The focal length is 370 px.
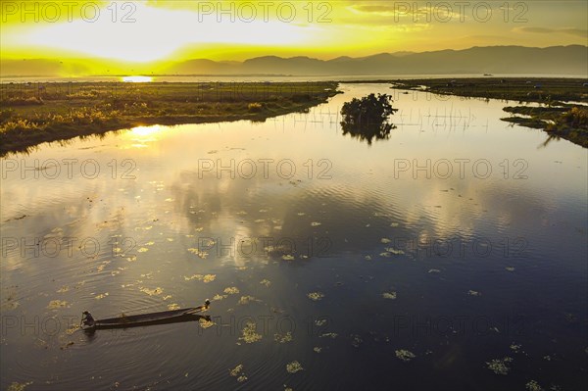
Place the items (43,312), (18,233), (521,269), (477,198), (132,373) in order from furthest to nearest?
(477,198), (18,233), (521,269), (43,312), (132,373)

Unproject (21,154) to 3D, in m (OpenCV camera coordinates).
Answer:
(-29.10, -4.39, 39.69)

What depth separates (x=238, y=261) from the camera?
18031 millimetres

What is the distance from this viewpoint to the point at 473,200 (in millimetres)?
26125

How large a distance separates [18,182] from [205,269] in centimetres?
2223

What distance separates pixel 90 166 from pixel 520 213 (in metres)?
35.8

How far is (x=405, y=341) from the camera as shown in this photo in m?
12.8

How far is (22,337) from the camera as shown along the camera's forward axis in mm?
12828

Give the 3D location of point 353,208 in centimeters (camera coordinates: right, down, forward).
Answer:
(394, 85, 2472)

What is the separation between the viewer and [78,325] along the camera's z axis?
1335 centimetres

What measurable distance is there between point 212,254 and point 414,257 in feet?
32.9

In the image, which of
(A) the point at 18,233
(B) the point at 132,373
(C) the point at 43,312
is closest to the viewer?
(B) the point at 132,373

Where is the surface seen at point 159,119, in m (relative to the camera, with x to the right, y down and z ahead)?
(-22.89, -12.98, 63.22)

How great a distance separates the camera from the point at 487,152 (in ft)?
139

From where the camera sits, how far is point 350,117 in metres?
67.1

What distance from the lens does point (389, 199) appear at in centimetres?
2639

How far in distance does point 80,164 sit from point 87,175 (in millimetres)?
4935

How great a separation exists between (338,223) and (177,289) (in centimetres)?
1033

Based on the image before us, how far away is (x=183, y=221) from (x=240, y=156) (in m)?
18.3

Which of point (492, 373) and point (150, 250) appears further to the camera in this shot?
point (150, 250)

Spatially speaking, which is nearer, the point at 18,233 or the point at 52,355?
the point at 52,355

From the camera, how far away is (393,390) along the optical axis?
10.9 meters

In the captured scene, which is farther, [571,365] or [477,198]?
[477,198]
